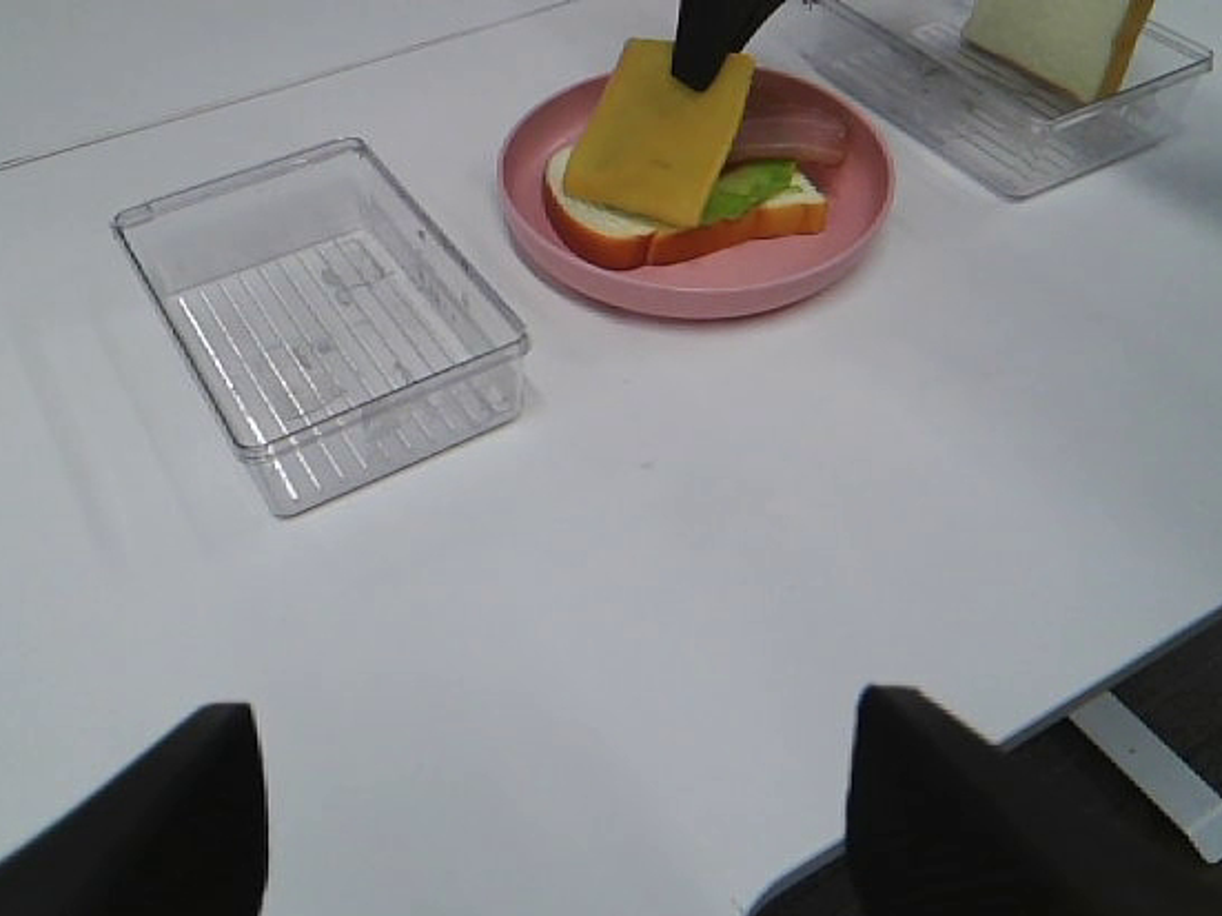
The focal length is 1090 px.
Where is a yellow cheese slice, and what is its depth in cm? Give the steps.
Pixel: (653, 149)
Opposite edges: (599, 101), (725, 150)
Size in the image = sqrt((725 - 599)^2 + (150 - 101)^2) = 135 px
Physical size ≈ 7.3 cm
Depth = focal length * physical size / size in the image = 1090 * 7.3 / 135 = 58.9 cm
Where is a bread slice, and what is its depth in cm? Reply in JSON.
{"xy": [613, 238], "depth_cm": 55.7}
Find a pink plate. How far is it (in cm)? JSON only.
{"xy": [761, 276], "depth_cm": 56.3}
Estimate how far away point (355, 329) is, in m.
0.550
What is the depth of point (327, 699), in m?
0.411
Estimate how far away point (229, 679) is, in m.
0.417
